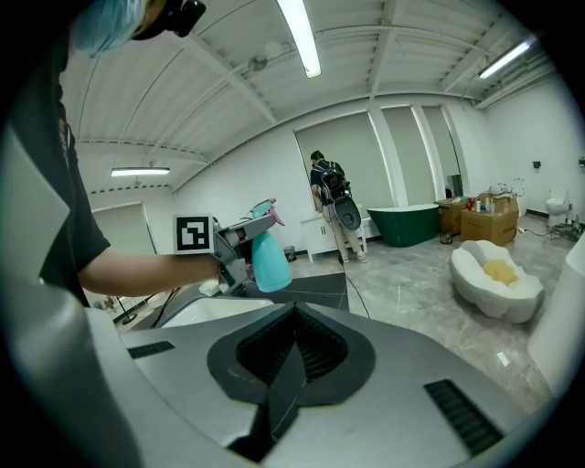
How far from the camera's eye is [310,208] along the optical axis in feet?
8.892

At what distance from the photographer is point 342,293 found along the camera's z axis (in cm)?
32.6

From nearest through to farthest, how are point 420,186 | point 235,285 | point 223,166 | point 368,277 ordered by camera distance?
point 235,285, point 368,277, point 420,186, point 223,166

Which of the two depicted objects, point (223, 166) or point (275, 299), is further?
point (223, 166)

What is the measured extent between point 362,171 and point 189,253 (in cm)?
292.6

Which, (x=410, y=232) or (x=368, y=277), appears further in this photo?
(x=410, y=232)

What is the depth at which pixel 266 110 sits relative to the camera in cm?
180.2

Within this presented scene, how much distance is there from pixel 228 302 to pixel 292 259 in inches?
95.00

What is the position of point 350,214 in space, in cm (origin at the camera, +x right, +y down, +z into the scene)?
(75.8, -27.4, 180.5)

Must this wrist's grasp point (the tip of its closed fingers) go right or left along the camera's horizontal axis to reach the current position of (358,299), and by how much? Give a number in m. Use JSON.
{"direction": "right", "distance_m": 0.657}

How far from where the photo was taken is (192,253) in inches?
7.58

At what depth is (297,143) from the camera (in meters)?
2.457

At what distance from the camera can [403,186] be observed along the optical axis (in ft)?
7.022

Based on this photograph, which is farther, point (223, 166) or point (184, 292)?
point (223, 166)

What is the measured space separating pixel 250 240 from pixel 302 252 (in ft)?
8.848

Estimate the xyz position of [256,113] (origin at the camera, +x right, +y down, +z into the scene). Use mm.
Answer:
(-702, -2188, 1986)

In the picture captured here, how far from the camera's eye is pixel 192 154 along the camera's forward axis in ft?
7.765

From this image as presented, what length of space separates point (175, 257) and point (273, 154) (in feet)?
9.670

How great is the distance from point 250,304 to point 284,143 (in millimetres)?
2941

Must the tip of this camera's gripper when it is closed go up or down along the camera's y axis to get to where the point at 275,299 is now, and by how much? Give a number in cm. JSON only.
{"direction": "down", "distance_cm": 14.0}

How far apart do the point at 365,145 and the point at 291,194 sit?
1764mm

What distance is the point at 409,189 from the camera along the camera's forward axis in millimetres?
2162

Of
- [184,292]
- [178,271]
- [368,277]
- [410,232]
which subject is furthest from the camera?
[410,232]

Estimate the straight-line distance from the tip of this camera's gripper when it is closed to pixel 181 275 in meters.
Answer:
0.195

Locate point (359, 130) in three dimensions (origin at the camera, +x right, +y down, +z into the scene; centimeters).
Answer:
(126.1, -203.8, 218.0)

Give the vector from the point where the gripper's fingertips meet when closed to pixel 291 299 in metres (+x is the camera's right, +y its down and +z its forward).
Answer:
(-0.004, 0.129, 0.259)

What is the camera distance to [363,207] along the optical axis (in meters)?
2.553
